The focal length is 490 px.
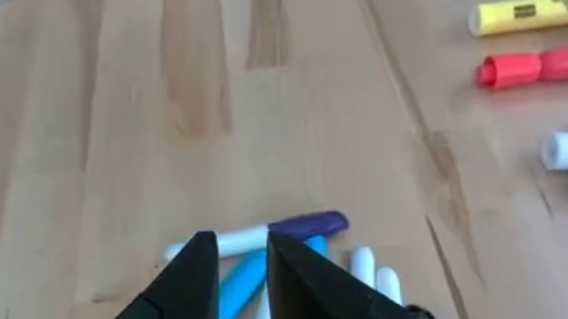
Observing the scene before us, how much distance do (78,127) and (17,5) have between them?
0.147 metres

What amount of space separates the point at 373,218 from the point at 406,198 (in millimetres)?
20

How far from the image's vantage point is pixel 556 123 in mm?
282

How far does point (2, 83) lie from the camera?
0.311 m

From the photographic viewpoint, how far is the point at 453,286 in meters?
0.231

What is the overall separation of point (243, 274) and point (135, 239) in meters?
0.061

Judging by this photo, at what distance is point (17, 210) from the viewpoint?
0.836ft

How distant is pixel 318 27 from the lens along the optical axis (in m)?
0.331

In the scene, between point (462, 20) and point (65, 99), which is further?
point (462, 20)

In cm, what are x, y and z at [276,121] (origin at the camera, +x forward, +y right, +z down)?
(28.7, -0.6, -2.2)

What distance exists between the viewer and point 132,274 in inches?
9.20

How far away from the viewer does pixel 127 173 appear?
0.268 meters

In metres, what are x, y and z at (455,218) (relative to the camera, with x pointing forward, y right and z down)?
(0.251, 0.080, 0.028)

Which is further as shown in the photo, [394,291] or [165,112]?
[165,112]

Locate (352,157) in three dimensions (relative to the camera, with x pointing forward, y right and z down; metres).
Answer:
(0.272, 0.035, -0.001)

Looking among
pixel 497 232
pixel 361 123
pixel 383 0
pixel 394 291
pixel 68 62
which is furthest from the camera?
pixel 383 0

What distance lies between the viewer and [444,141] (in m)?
0.277

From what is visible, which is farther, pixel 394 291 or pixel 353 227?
pixel 353 227

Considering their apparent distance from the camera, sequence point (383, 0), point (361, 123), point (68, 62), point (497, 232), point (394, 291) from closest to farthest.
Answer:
point (394, 291)
point (497, 232)
point (361, 123)
point (68, 62)
point (383, 0)

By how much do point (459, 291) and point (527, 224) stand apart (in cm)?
4.9

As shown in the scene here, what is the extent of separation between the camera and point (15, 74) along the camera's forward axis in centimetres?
31.6

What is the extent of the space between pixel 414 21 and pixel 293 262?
0.274 m

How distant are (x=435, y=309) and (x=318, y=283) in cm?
16.2
